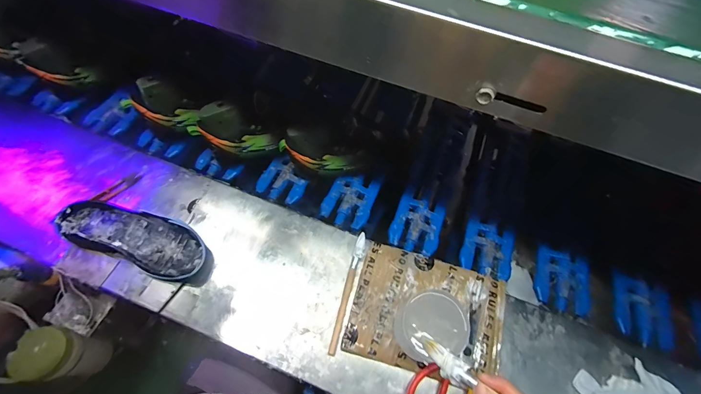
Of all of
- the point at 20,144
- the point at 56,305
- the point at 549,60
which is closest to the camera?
the point at 549,60

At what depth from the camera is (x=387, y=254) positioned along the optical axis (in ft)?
1.800

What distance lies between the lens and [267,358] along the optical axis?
1.540 feet

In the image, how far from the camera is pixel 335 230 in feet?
1.880

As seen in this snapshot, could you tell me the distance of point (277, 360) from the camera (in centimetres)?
47.0

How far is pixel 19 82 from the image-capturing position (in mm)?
734

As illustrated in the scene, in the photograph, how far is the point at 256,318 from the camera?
50.0 centimetres

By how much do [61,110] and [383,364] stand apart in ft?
2.814

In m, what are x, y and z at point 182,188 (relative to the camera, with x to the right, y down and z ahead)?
(-0.317, -0.016, 0.601)

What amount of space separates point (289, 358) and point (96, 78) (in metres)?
0.751

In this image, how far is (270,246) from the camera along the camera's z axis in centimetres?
55.2

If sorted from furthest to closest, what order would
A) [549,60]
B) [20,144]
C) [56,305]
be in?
[20,144], [56,305], [549,60]

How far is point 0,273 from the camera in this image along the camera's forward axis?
40.2 centimetres

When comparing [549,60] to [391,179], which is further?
[391,179]

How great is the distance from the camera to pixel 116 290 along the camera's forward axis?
50.4cm

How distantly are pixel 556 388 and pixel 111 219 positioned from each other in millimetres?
757

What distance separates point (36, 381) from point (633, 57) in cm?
81.2

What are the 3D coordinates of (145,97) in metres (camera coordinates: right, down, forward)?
(-0.390, -0.189, 0.605)

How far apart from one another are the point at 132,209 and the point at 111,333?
24.6cm

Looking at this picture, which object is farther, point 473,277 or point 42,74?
point 42,74

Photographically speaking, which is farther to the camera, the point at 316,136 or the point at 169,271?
the point at 316,136

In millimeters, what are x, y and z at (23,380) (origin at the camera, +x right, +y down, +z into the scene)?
(-474, 266, 468)

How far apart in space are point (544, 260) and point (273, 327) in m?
0.518
